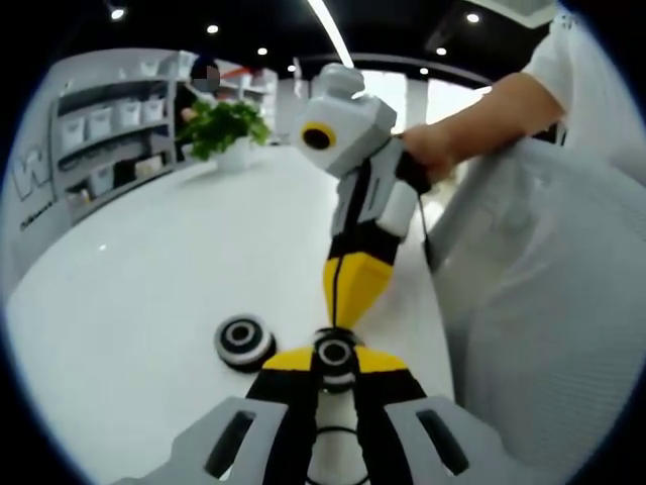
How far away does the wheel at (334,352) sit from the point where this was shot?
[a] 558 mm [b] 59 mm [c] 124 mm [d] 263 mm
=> [c] 124 mm
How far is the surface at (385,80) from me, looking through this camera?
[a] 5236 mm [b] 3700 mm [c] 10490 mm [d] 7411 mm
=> [b] 3700 mm
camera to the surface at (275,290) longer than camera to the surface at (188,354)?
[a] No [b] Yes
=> [b] Yes
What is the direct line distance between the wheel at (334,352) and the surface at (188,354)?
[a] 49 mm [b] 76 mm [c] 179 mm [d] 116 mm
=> [d] 116 mm
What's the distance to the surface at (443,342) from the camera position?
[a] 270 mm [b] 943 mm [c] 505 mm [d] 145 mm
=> [d] 145 mm
